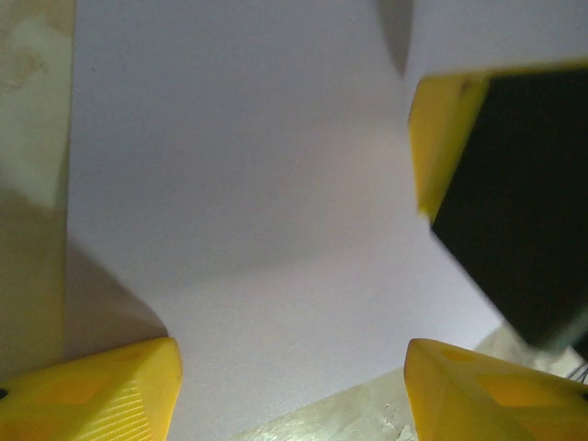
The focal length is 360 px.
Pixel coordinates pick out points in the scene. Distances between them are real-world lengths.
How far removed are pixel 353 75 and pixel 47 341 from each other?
98mm

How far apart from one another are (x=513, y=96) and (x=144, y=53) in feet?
0.220

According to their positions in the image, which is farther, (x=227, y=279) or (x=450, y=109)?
(x=227, y=279)

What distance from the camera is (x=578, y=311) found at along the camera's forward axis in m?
0.065

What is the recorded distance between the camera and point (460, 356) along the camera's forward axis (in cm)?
7.9

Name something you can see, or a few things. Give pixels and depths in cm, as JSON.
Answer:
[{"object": "sheet", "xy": [257, 184], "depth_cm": 9.2}]

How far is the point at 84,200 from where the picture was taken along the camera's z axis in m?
0.070

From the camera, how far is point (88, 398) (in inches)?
2.79

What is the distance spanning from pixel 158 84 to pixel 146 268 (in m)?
0.040

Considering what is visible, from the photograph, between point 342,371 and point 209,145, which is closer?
point 209,145

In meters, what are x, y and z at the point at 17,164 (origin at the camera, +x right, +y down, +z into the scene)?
(-0.047, -0.010, 0.062)

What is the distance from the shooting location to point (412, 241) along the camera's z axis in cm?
14.4

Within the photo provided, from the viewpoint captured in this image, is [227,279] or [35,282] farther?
[227,279]

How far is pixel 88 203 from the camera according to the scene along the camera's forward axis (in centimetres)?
7.1

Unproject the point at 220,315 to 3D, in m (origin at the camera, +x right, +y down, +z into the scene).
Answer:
(-0.019, 0.025, 0.099)

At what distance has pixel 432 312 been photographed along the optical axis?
6.87 inches

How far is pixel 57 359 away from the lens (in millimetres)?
77

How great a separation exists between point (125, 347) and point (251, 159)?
0.175 ft
